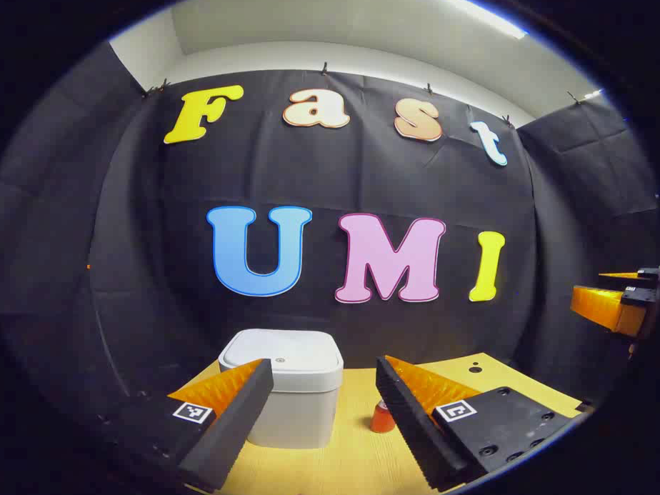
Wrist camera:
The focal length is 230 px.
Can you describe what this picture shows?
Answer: A fisheye view past a gripper's two black and orange fingers shows a white lidded container and a small red object on a table, with colourful letters on a black curtain behind them.
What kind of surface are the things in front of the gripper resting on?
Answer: A light wooden-looking table
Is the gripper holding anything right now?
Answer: No, its fingers are open and don't appear to be holding anything.
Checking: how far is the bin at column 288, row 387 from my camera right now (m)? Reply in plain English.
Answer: The estimated depth of the bin at column 288, row 387 from the camera is 0.318 m.
